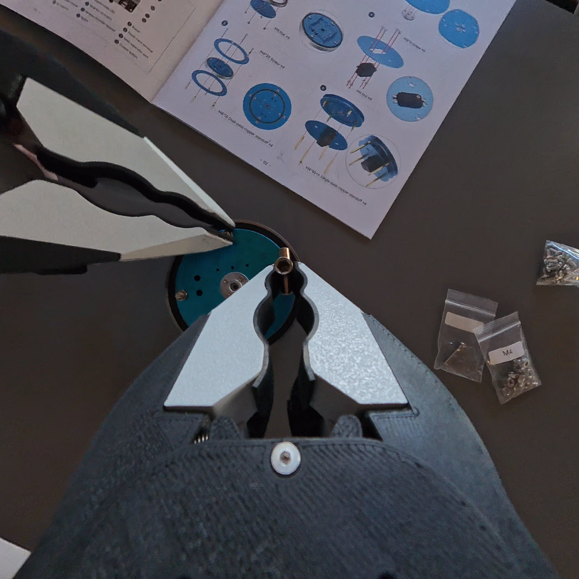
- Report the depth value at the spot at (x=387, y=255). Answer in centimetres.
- 19.7 centimetres
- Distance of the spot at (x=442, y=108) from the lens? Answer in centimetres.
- 20.7 centimetres
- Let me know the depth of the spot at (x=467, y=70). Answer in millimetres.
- 210 millimetres
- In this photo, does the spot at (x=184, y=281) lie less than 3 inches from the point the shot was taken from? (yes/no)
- No
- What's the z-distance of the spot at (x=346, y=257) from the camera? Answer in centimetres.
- 19.6 centimetres
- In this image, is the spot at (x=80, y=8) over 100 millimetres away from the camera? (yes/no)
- Yes
